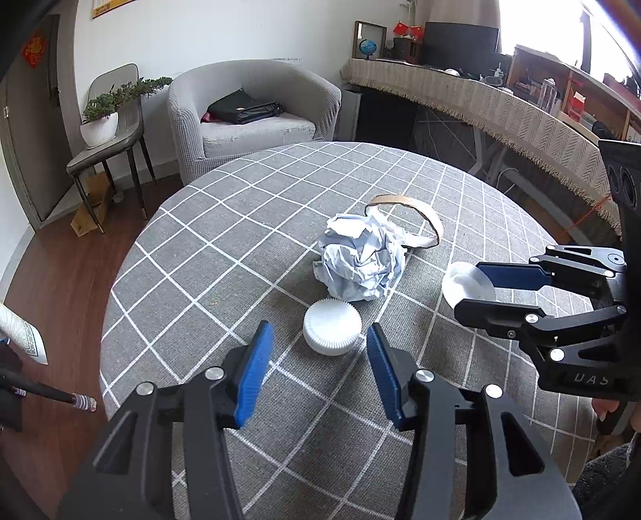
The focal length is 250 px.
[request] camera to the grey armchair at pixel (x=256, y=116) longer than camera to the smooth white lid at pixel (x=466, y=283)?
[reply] yes
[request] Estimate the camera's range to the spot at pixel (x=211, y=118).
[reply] 97.9 cm
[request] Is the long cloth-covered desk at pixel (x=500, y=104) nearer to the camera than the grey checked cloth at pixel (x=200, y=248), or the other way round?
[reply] the grey checked cloth
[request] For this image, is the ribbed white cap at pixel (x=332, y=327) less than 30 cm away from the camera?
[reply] yes
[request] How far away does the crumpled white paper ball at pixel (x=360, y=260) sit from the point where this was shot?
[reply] 12.4 cm
